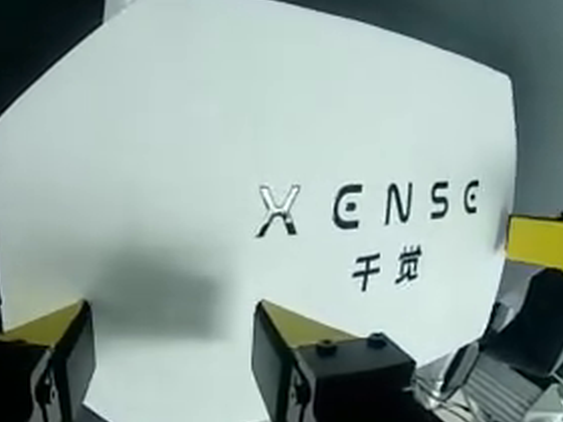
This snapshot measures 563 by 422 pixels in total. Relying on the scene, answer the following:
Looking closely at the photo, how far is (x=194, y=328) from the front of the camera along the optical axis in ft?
0.420

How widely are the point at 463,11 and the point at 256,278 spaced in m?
0.206

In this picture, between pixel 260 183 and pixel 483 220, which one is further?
pixel 483 220

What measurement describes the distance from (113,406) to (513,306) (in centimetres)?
133.3

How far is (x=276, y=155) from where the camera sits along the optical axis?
0.428 ft

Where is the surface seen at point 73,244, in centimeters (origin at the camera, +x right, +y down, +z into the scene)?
(-5.5, 1.0, 10.4)

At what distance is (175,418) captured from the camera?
134 mm

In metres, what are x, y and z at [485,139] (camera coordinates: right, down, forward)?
(0.109, -0.033, 0.202)

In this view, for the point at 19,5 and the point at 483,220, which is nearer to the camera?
the point at 19,5

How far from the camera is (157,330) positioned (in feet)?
0.399

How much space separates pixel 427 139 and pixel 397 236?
42 millimetres

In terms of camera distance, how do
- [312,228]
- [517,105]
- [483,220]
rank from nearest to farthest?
[312,228], [483,220], [517,105]

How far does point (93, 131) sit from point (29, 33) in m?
0.049

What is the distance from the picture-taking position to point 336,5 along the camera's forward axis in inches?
6.75

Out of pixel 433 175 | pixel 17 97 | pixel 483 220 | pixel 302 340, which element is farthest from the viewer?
pixel 483 220

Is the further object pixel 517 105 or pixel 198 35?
pixel 517 105

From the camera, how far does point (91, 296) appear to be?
109 mm

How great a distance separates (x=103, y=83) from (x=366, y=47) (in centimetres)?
9.3

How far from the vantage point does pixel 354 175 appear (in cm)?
15.2

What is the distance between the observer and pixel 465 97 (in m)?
0.184

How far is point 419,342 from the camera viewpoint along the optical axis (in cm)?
20.7

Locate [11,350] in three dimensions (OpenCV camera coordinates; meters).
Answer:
(-0.053, 0.031, 0.071)

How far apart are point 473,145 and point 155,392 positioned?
176 millimetres
